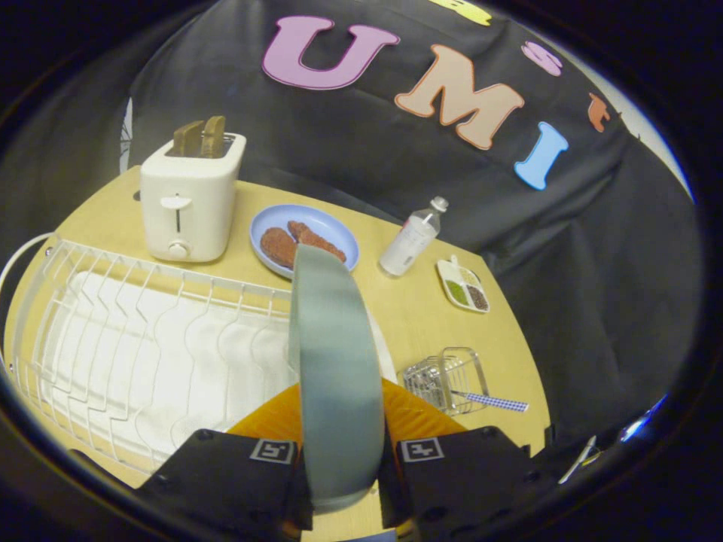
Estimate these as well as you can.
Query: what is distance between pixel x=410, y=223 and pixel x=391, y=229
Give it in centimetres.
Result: roughly 26.3 centimetres
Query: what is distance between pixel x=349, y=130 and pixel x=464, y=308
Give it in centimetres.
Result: roughly 61.9 centimetres
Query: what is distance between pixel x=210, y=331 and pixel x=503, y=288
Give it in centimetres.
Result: roughly 123.4 centimetres
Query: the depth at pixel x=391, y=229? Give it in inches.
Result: roughly 27.5 inches
